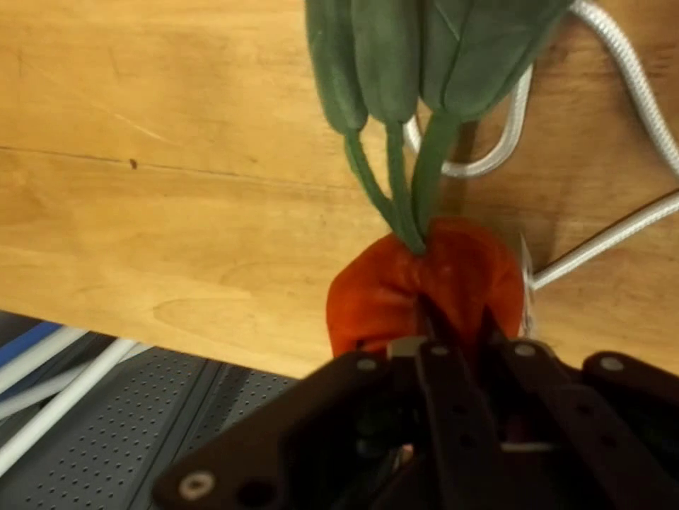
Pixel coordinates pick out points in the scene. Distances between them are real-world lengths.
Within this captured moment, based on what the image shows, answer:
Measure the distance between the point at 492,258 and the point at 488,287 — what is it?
12mm

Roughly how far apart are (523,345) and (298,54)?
0.536 ft

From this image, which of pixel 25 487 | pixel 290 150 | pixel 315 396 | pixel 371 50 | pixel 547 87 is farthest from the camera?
pixel 25 487

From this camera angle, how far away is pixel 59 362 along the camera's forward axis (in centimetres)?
101.0

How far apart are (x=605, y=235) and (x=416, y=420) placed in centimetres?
14.9

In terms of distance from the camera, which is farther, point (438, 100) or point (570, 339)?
point (570, 339)

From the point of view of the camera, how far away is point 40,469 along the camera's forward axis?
941mm

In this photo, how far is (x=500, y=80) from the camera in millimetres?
153

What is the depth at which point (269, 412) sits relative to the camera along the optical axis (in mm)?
103

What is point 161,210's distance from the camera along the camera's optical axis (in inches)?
12.30

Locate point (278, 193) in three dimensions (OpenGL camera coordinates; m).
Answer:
(-0.032, 0.032, -0.275)

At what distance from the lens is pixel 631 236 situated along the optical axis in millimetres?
220

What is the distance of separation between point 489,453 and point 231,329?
284 mm

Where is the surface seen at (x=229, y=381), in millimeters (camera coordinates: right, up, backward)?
(-239, -276, -1140)

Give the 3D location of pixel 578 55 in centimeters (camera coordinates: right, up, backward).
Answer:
(8.9, 7.4, -19.0)

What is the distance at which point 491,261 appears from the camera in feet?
0.545

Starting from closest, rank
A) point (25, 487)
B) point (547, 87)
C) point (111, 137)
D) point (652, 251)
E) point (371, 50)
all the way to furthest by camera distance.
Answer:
point (371, 50)
point (547, 87)
point (652, 251)
point (111, 137)
point (25, 487)

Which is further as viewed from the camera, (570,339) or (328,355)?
(328,355)

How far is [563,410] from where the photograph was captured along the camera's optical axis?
0.313 ft

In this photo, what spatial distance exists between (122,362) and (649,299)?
41.81 inches

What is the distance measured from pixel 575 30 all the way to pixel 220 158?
0.578ft

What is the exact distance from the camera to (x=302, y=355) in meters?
0.338
